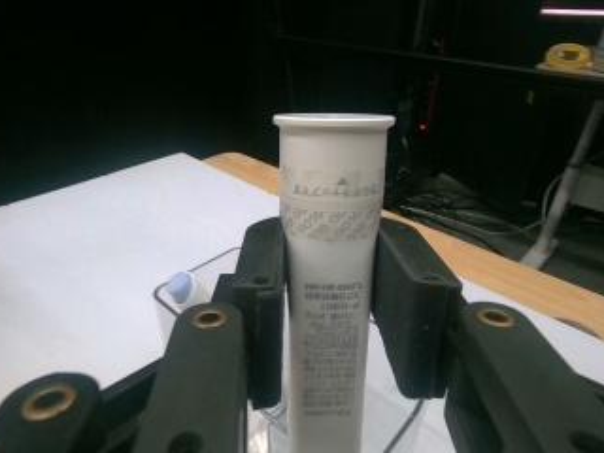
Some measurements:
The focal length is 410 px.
| greater camera distance (the spot at pixel (414, 204), the spot at pixel (595, 167)) | the spot at pixel (414, 204) |
| more remote of the spot at pixel (453, 202) and the spot at pixel (123, 412) | the spot at pixel (453, 202) |
| the spot at pixel (535, 157) distance to camera | 1.65 m |
| Euclidean distance the spot at pixel (384, 401) to the spot at pixel (168, 204) | 0.37 m |
| the spot at pixel (168, 204) camera depth | 0.49 m |
| the spot at pixel (384, 401) z-depth | 0.20 m |
| the spot at pixel (595, 167)–the spot at pixel (453, 202) distance | 0.69 m |
